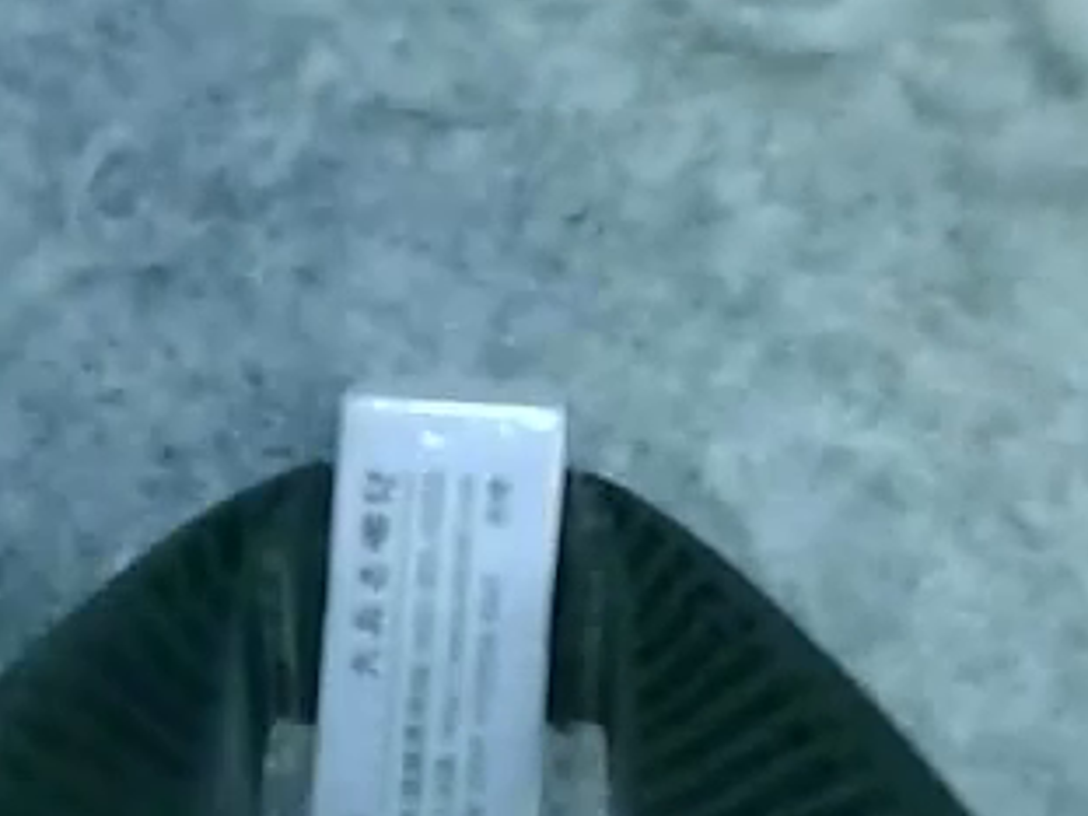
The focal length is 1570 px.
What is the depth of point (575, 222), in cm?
13.3
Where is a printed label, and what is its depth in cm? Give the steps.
Position in the image: (435, 751)
Edges: (320, 726), (540, 742)
Apparent span = sqrt((540 - 320)^2 + (742 - 726)^2) = 221 px
Actual span: about 1.6 cm
Depth = focal length * actual span / apparent span = 1570 * 1.6 / 221 = 11.4 cm
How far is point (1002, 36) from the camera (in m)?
0.130
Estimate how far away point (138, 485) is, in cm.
13.6
